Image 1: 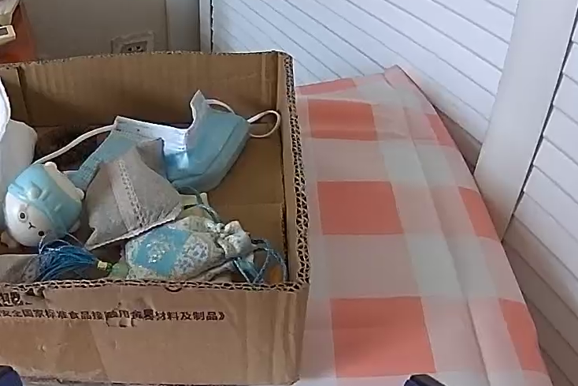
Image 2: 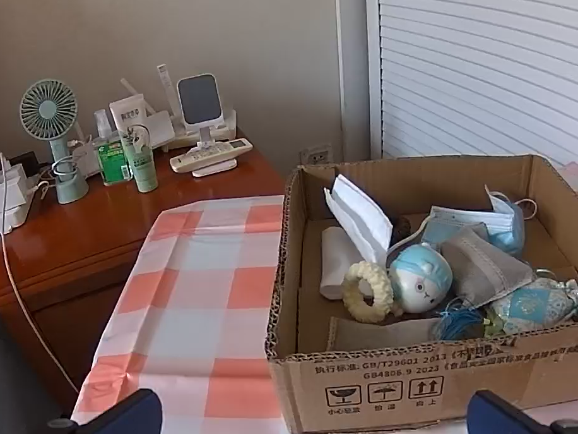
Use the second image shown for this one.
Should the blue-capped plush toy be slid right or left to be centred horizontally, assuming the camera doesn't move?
left
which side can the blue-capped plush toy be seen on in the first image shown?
left
